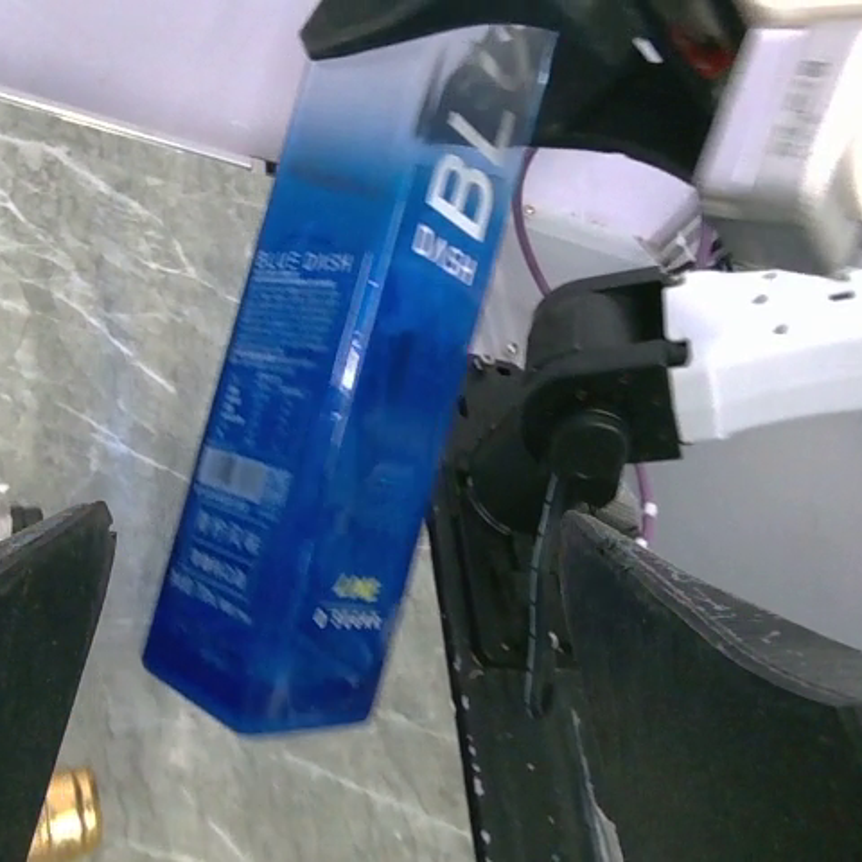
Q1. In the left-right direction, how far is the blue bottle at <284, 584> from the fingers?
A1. That's 1.7 centimetres to the left.

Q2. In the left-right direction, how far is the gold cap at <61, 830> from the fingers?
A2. That's 8.8 centimetres to the left.

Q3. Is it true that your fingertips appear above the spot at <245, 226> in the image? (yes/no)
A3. No.

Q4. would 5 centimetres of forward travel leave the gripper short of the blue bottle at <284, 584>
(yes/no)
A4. No.

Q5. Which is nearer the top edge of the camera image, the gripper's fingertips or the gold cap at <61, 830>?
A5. The gripper's fingertips are closer to the top edge than the gold cap at <61, 830>.

